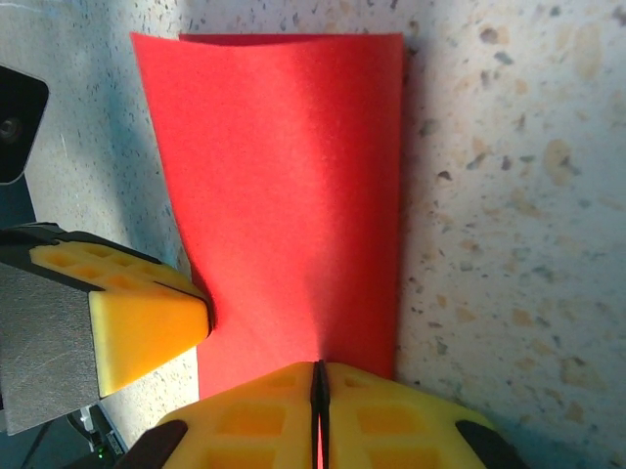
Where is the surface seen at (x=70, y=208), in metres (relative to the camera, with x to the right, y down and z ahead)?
(-0.207, -0.025, 0.323)

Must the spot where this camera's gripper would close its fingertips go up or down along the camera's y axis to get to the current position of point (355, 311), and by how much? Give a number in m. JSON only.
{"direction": "up", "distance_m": 0.020}

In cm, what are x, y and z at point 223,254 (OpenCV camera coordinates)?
(-2.8, 0.5, 11.7)

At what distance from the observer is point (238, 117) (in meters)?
0.085

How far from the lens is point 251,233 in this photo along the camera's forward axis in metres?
0.099

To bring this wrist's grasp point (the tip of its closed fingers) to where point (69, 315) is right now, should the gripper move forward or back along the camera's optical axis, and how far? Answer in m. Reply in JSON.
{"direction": "forward", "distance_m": 0.022}

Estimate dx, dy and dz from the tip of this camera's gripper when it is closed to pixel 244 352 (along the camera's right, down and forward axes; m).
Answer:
(-0.025, 0.003, 0.034)

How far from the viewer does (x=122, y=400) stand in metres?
0.340

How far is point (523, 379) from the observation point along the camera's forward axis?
0.059 meters

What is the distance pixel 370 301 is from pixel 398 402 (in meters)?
0.019

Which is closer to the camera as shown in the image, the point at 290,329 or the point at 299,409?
the point at 299,409

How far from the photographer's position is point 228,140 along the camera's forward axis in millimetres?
92

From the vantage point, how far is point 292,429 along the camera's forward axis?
6.0 centimetres

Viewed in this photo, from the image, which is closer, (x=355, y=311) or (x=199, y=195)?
(x=355, y=311)

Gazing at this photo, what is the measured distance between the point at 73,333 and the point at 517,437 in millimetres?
120

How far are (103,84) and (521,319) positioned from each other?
204mm

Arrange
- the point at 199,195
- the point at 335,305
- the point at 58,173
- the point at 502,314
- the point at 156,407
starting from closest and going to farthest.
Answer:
the point at 502,314 → the point at 335,305 → the point at 199,195 → the point at 156,407 → the point at 58,173

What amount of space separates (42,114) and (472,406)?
17.7 cm

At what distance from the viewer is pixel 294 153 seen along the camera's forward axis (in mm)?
74

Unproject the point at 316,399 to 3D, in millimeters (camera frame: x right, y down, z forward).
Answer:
(0, 32, 76)

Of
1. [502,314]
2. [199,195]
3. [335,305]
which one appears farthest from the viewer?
[199,195]

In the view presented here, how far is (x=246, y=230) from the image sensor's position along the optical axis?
0.330 feet

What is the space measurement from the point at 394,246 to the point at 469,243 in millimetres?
15

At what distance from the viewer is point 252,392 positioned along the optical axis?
2.85 inches

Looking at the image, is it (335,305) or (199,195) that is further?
(199,195)

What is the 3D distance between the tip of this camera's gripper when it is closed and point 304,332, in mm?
12

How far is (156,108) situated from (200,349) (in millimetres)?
96
